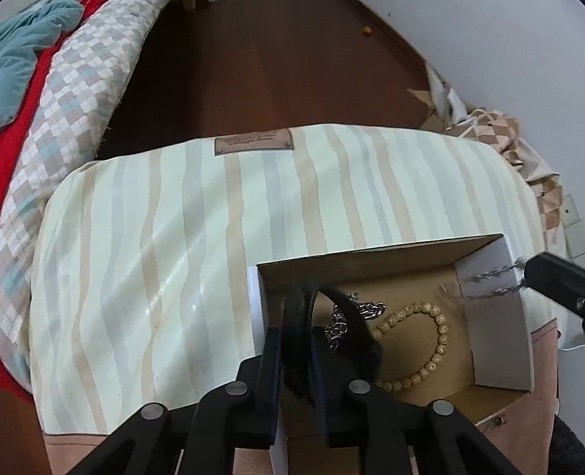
Next: depth of pixel (269,120) minus depth of pixel (280,320). (in mm) 674 millimetres
Next: depth of pixel (414,230) minus depth of pixel (272,392). (in mm) 152 millimetres
Give the 3D distance separating pixel (280,320) and pixel (236,349). (in mm) 39 millimetres
Estimate how far from the lens pixel (236,349) is. (in mm) 182 millimetres
Quick one: depth of pixel (445,71)? (in mm) 883 millimetres
How far does the camera sit from pixel (122,344)? (in mm) 174 millimetres
